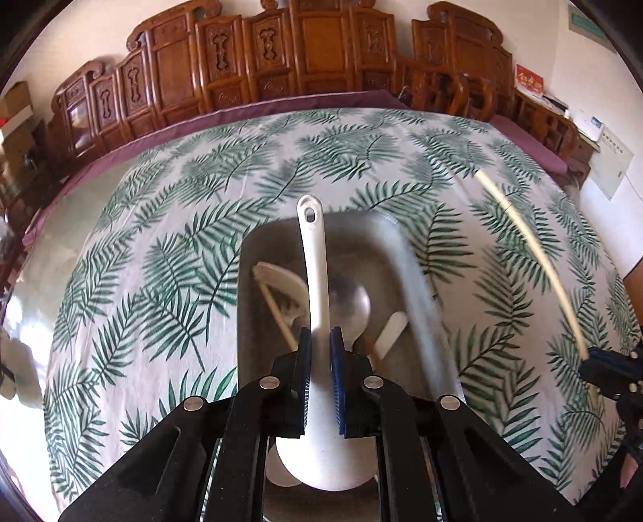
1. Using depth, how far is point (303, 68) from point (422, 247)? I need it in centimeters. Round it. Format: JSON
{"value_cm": 108}
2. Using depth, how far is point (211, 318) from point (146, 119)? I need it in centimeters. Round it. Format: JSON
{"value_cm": 129}
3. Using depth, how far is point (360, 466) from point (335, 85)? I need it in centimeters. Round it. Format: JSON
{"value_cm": 125}
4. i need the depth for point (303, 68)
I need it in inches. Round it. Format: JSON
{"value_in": 32}
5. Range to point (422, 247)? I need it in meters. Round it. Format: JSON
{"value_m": 0.24}
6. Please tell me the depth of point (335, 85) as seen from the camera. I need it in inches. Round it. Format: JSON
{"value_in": 35}
